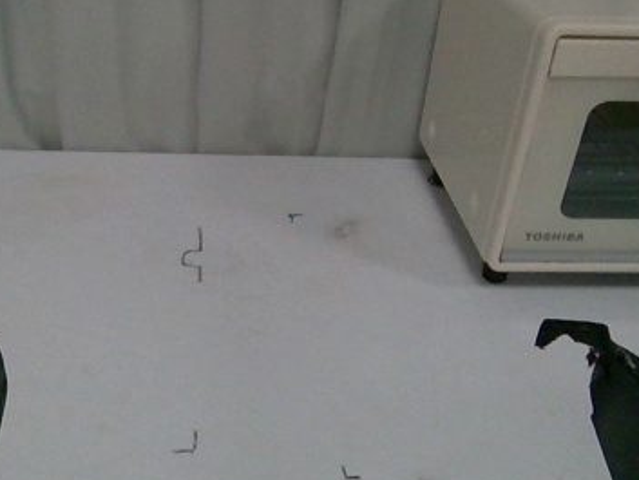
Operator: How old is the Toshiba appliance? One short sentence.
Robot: I can't tell its age from the photo.
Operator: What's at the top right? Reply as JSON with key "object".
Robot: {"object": "toaster oven"}
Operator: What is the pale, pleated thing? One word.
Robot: Curtain
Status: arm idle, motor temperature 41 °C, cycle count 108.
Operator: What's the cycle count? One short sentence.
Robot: The cycle count is 108.
Operator: hmm, the oven at (627, 113)... left of my hand or right?
Robot: right
